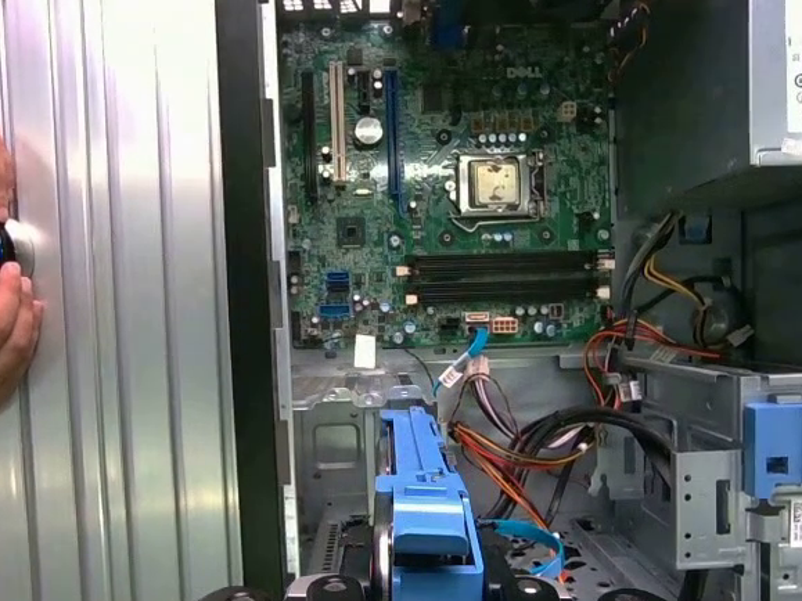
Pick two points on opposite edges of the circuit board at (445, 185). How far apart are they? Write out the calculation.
True size ≈ 21.6 cm
Edges: (443, 51), (449, 343)
Apparent size = √((449 − 443)² + (343 − 51)²) = 292 px
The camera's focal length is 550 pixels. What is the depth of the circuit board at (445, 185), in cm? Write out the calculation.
Distance from the camera = focal length × true size ÷ apparent size = 550 × 21.6 ÷ 292 = 40.7 cm
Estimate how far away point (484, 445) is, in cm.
36.8
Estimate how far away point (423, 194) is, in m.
0.406
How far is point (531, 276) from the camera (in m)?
0.409
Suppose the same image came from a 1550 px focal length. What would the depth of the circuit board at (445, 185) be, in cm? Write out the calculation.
Distance from the camera = focal length × true size ÷ apparent size = 1550 × 21.6 ÷ 292 = 114.7 cm
